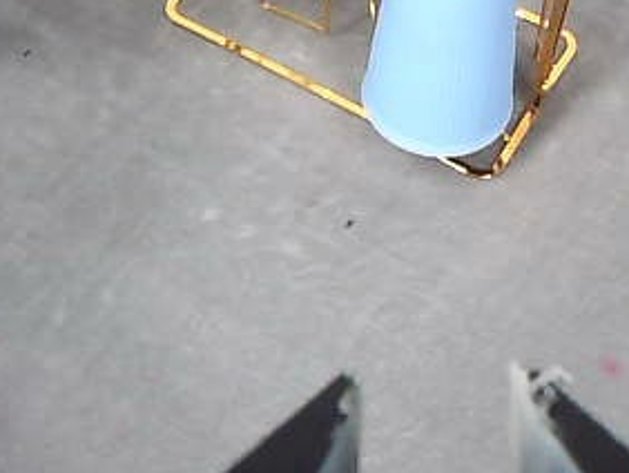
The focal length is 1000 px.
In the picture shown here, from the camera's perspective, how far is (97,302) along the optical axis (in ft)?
1.709

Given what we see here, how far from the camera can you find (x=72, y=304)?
52.0cm

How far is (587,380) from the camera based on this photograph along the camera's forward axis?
19.59 inches

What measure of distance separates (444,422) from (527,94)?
0.210m

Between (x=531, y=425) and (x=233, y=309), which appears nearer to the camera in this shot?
(x=531, y=425)

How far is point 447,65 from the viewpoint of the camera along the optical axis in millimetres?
467

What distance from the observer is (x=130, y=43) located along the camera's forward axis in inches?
23.73

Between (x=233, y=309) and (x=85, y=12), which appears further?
(x=85, y=12)

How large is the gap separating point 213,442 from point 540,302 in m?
0.179

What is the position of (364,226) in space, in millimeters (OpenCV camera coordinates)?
(27, -5, 542)

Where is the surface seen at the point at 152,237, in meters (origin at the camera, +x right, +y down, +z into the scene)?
(-0.083, 0.000, 0.539)

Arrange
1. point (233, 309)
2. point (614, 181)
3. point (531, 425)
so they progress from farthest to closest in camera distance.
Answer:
point (614, 181)
point (233, 309)
point (531, 425)

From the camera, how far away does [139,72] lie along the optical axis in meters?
0.592

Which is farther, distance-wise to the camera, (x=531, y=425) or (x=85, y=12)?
(x=85, y=12)

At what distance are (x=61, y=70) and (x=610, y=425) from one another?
35.9cm

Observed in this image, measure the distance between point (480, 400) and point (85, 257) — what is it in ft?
0.697

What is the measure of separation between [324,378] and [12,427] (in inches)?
5.63

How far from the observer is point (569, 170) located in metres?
0.559

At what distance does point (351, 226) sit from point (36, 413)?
17.7cm

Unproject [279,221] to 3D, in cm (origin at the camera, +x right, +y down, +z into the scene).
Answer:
(-1.8, -0.8, 54.4)

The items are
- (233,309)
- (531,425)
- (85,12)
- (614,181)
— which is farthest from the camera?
(85,12)

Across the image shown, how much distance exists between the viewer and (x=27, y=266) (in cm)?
53.1

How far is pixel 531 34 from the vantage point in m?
0.608
